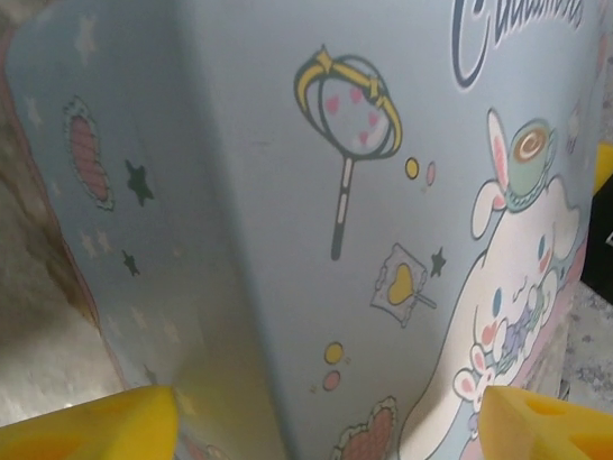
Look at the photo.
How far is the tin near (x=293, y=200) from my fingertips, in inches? 2.2
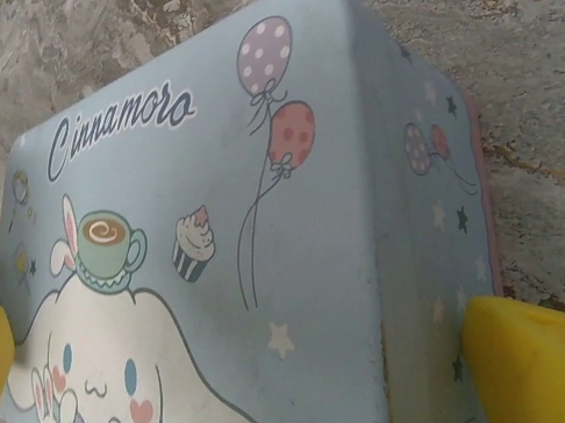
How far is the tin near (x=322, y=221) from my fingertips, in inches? 1.2
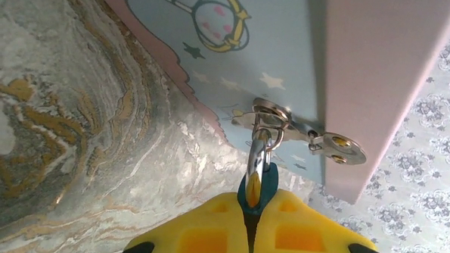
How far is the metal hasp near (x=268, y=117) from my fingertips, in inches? 1.3
